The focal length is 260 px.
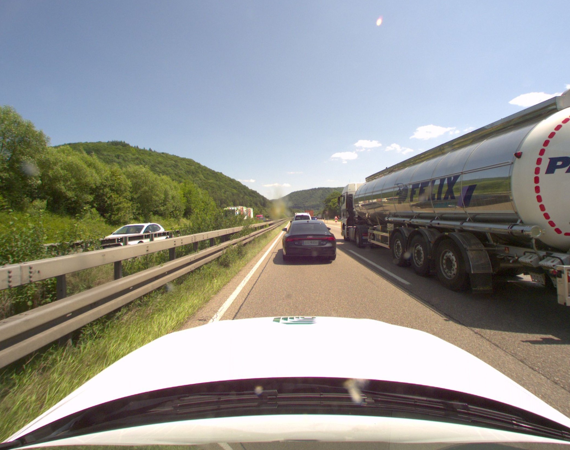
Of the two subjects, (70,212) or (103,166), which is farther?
(103,166)

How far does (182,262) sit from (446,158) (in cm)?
616

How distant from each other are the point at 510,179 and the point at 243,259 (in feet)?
23.1

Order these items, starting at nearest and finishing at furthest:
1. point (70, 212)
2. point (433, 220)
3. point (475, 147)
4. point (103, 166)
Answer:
point (475, 147) < point (433, 220) < point (70, 212) < point (103, 166)

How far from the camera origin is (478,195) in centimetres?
464

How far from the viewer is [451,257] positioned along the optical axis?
535 cm

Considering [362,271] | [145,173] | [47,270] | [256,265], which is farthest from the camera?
[145,173]

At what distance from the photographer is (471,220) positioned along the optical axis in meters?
4.89

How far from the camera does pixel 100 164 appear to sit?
38.0 meters

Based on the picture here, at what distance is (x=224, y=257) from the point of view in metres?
7.73

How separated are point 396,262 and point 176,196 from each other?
56.7 meters

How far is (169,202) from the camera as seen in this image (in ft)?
183

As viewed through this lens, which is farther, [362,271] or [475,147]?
[362,271]

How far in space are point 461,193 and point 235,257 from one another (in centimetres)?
622

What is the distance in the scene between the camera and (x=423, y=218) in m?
6.68

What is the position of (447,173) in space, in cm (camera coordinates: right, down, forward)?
(347, -108, 552)

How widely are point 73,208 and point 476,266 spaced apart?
41400mm

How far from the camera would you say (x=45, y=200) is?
27.2 metres

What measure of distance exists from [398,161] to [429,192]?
11.8 ft

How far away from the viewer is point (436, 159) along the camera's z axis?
6.47 m

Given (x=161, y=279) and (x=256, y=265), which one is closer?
(x=161, y=279)

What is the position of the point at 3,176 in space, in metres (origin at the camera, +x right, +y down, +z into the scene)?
(-24.14, -4.18, 23.19)

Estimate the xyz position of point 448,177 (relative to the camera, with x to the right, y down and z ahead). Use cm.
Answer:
(346, -99, 548)
